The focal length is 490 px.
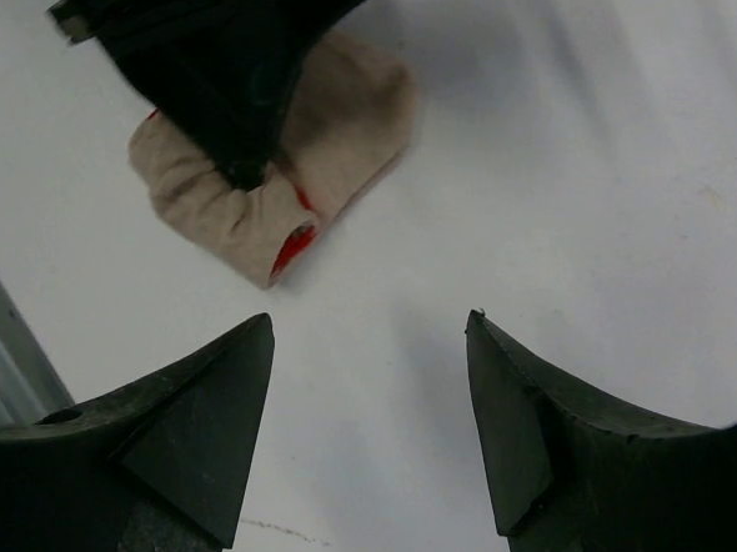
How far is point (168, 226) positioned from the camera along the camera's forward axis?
0.25 metres

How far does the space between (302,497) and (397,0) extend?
256mm

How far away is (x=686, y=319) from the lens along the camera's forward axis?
23.8 centimetres

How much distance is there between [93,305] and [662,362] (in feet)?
0.96

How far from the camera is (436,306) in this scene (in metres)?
0.24

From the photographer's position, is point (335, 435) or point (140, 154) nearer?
point (140, 154)

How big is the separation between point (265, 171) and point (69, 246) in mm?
112

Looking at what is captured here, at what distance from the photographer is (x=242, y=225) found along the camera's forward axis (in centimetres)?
22.7

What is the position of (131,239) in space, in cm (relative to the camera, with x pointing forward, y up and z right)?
(24.9, 1.9, -11.9)

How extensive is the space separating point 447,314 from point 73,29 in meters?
0.19

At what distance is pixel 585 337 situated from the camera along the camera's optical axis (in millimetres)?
242

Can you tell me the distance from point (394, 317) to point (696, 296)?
0.15 m

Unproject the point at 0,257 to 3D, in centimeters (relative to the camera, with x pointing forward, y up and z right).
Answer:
(25.5, 0.9, -18.9)

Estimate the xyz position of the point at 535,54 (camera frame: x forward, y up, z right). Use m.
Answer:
(0.220, 0.102, 0.077)

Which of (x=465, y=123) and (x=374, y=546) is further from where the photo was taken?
(x=374, y=546)

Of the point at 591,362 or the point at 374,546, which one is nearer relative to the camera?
the point at 591,362

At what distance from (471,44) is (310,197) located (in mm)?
104

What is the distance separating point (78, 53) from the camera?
234 millimetres

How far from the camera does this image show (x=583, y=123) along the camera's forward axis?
0.22m

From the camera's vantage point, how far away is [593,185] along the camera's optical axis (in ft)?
0.75

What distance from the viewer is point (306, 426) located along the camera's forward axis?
0.26 meters
